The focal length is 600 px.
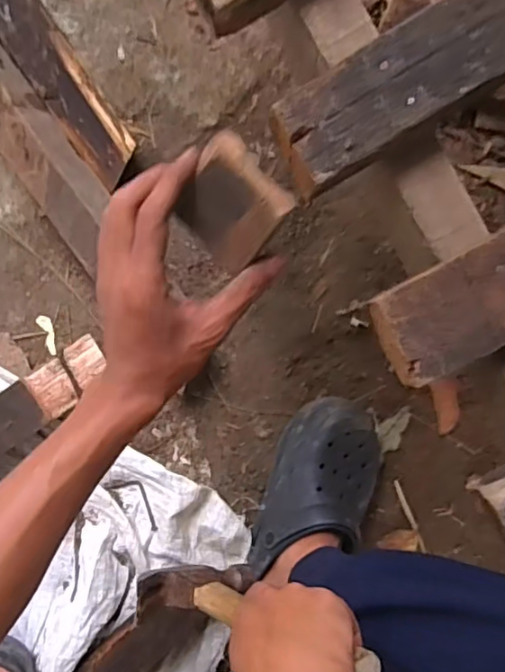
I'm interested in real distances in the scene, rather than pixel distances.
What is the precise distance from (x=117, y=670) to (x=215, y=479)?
0.259m

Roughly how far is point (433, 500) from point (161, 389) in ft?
1.593

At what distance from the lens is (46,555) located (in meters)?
0.363

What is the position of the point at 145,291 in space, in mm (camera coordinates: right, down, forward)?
(-66, -23, 365)

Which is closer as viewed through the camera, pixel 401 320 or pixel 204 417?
pixel 401 320

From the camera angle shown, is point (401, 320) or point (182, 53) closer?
point (401, 320)

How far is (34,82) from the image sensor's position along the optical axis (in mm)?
698

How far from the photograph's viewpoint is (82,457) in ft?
1.206

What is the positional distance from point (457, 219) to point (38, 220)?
1.567 ft

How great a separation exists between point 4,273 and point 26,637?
0.453 meters

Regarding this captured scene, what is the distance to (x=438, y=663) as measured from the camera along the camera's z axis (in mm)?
420

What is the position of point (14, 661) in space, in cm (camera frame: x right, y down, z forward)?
(-28.9, 39.8, 64.0)

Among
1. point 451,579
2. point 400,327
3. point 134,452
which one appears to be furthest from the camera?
point 134,452

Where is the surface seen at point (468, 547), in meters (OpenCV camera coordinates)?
(0.249, 0.256, 0.726)

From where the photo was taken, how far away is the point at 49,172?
0.675 meters

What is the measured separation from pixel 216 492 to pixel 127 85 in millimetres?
483

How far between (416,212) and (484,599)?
0.919 feet

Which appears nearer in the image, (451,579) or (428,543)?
(451,579)

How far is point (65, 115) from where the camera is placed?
0.699 metres

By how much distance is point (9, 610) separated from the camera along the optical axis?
340 millimetres

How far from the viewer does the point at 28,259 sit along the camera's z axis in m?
0.725

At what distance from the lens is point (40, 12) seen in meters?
0.712

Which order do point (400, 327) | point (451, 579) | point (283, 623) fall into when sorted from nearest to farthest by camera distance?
point (283, 623) → point (400, 327) → point (451, 579)
